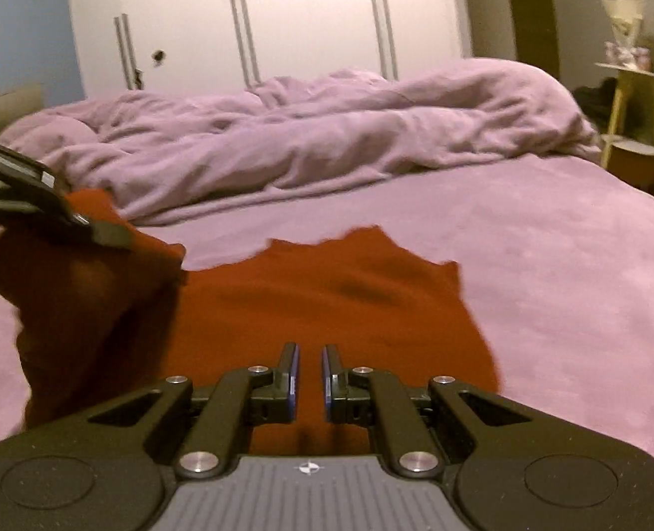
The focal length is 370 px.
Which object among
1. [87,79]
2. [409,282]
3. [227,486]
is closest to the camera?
[227,486]

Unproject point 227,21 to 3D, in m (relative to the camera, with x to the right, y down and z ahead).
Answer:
(-0.568, -1.439, 1.786)

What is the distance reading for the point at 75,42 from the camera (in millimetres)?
1790

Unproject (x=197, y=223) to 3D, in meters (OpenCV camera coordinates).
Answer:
(-0.199, -0.066, 0.548)

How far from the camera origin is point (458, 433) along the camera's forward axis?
69 millimetres

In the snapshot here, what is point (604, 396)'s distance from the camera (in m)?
0.168

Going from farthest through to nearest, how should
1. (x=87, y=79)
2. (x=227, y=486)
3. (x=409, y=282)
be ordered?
(x=87, y=79), (x=409, y=282), (x=227, y=486)

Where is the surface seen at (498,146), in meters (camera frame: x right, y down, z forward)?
(0.300, -0.206, 0.578)

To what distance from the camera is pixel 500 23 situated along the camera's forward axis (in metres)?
2.883

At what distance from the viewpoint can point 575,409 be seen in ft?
0.558

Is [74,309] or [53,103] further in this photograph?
[53,103]

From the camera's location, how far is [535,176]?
49.3 cm

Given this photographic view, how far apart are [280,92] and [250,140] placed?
0.447 metres

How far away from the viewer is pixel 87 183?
2.070 ft

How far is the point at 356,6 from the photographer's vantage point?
172.0 centimetres

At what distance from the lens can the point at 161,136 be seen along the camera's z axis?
29.90 inches

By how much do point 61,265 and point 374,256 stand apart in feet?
0.845

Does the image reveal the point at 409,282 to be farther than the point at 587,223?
No

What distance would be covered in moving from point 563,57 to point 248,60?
2426 mm

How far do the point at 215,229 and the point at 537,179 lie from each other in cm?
47.9

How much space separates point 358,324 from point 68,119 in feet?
3.888

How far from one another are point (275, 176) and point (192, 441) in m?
0.549

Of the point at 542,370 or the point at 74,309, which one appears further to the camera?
the point at 542,370
